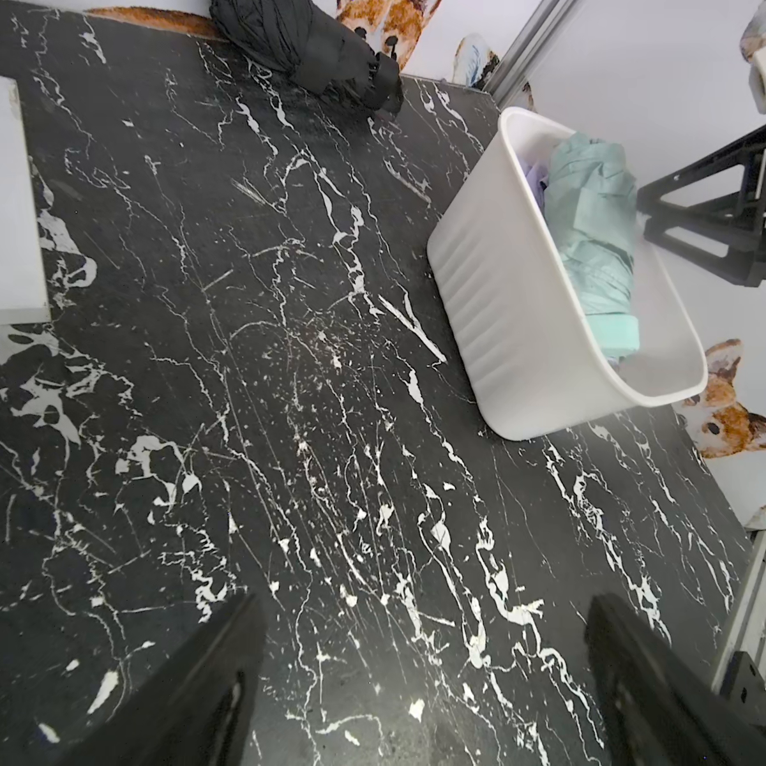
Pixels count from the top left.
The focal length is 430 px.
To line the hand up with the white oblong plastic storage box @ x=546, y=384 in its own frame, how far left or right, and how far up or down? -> right: 85 millimetres, down: 57 millimetres
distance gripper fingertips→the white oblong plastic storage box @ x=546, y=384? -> about 233 millimetres
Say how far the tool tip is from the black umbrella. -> about 428 millimetres
